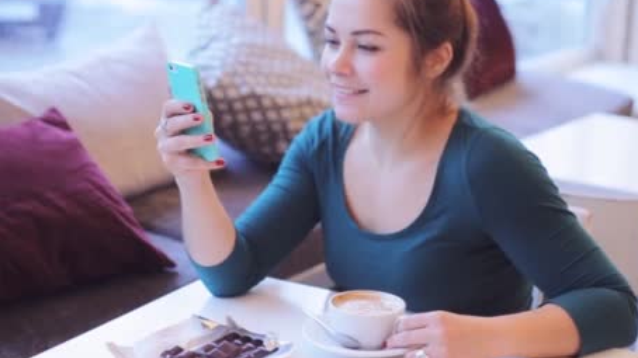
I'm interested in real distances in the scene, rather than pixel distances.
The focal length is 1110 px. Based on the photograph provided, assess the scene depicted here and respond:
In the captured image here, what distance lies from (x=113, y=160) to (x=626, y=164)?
1.11 metres

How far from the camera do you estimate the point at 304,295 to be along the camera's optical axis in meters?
1.48

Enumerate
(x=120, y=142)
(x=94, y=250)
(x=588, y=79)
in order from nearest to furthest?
(x=94, y=250) → (x=120, y=142) → (x=588, y=79)

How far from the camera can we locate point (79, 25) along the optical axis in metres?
2.81

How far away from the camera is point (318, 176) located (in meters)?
1.67

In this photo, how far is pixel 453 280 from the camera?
1550 millimetres

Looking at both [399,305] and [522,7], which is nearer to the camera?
[399,305]

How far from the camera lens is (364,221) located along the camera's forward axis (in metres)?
1.60

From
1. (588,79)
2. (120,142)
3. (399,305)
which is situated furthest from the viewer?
(588,79)

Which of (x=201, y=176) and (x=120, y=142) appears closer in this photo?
(x=201, y=176)

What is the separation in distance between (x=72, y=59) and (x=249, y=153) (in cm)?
48

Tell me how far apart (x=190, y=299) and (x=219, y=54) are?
1308 millimetres

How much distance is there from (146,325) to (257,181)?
4.18 feet

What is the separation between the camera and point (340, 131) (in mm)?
1688

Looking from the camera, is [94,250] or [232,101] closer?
[94,250]

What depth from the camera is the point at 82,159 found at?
2.04 meters

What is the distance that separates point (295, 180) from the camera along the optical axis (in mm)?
1669

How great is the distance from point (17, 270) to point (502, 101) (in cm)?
223

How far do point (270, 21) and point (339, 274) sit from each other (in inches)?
68.6

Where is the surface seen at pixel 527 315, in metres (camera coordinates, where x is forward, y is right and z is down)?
(1.33, 0.25, 0.16)

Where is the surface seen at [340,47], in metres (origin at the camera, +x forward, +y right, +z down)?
(1.54, 0.03, -0.18)

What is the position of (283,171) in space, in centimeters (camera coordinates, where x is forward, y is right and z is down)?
(170, -6, -1)

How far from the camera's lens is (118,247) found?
1973 mm
